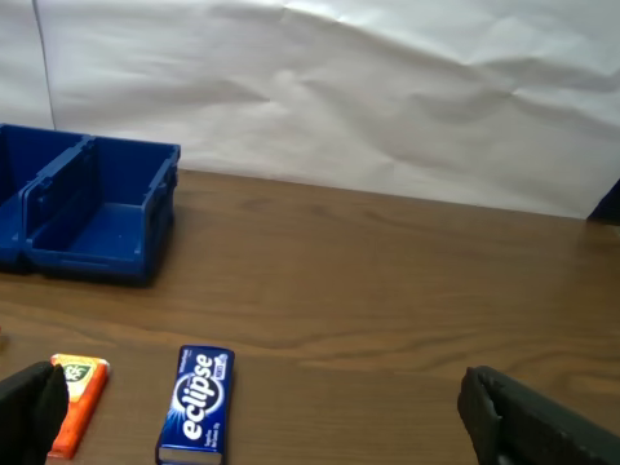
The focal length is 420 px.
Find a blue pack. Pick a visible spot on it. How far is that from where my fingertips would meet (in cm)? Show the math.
Where the fingertips would meet: at (268, 366), depth ≈ 9.9 cm
Blue pack: at (194, 433), depth ≈ 24.2 cm
Ahead = object depth - fingertip depth = 24.2 - 9.9 = 14.3 cm
Right of the fingertips ≈ -4.2 cm
Down from the fingertips ≈ 8.3 cm
Straight-line distance = √(ahead² + right² + down²) = √(14.3² + (-4.2)² + 8.3²) = 17.1 cm
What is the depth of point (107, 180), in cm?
48.4
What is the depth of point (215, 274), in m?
0.412
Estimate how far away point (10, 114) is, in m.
0.578
